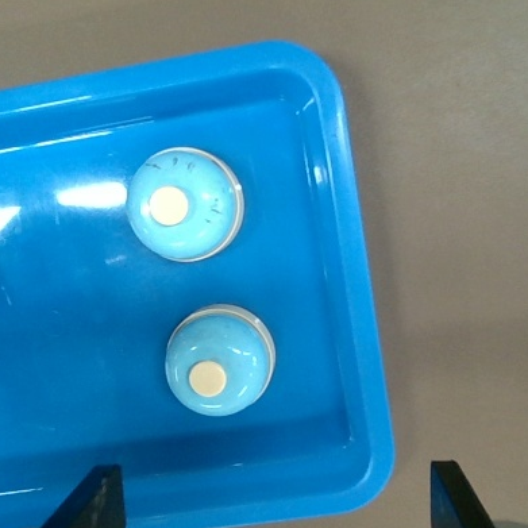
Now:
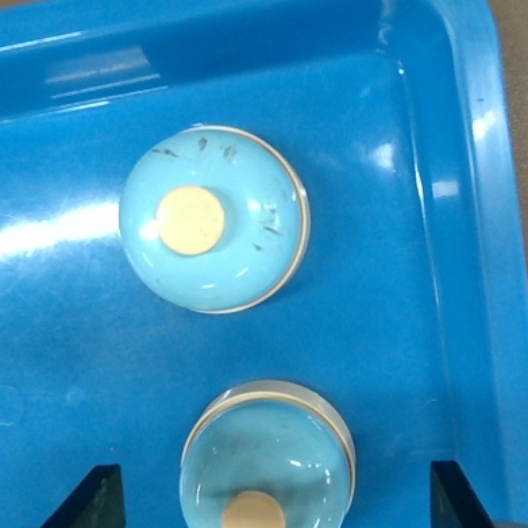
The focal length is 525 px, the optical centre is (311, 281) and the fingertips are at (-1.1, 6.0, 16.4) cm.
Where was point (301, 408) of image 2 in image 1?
[239, 318]
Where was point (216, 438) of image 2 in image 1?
[187, 334]
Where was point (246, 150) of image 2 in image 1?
[200, 164]
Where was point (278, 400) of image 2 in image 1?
[225, 314]
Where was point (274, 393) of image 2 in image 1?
[223, 310]
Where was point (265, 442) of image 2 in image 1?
[215, 335]
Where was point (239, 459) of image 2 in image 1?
[199, 344]
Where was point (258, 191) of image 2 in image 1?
[207, 188]
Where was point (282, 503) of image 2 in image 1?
[225, 368]
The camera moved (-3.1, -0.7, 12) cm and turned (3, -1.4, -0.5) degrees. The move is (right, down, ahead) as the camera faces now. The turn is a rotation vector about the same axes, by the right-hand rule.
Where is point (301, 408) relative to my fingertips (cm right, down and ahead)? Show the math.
Same point in image 1: (239, 318)
Lens distortion: small
Corrected for the turn = (239, 318) rotated by (-3, 1.4, 0.5) degrees = (251, 345)
Disparity in y = 345 − 408 = -63 px
Pixels from centre = 345 − 281 = 64 px
Depth = (focal length × move down − pixels from centre × move ahead) / disparity = (525 × (-0.7) − 64 × 12) / (-63) = (-367.5 − 768) / (-63) = -1135.5 / (-63) = 18.0 cm
Right of the camera = (x − centre x) × depth / focal length = (301 − 311) × 18.0 / 525 = -0.3 cm
Down from the camera = (y − centre y) × depth / focal length = (408 − 281) × 18.0 / 525 = 4.4 cm
From the fingertips = (right, down, depth) − fingertips = (-0.3, 4.4, 18.0) − (-1.1, 6.0, 16.4) = (0.8, -1.6, 1.6) cm
Between the fingers? no
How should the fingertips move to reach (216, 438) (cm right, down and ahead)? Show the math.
Same point in image 1: (187, 334)
Lens distortion: small
Corrected for the turn = (187, 334) rotated by (-3, 1.4, 0.5) degrees = (199, 361)
Disparity in y = 361 − 438 = -77 px
Pixels from centre = 361 − 281 = 80 px
Depth = (focal length × move down − pixels from centre × move ahead) / disparity = (525 × (-0.7) − 80 × 12) / (-77) = (-367.5 − 960) / (-77) = -1327.5 / (-77) = 17.2 cm
Right of the camera = (x − centre x) × depth / focal length = (216 − 311) × 17.2 / 525 = -3.1 cm
Down from the camera = (y − centre y) × depth / focal length = (438 − 281) × 17.2 / 525 = 5.1 cm
From the fingertips = (right, down, depth) − fingertips = (-3.1, 5.1, 17.2) − (-1.1, 6.0, 16.4) = (-2.0, -0.9, 0.8) cm
Between the fingers? maybe
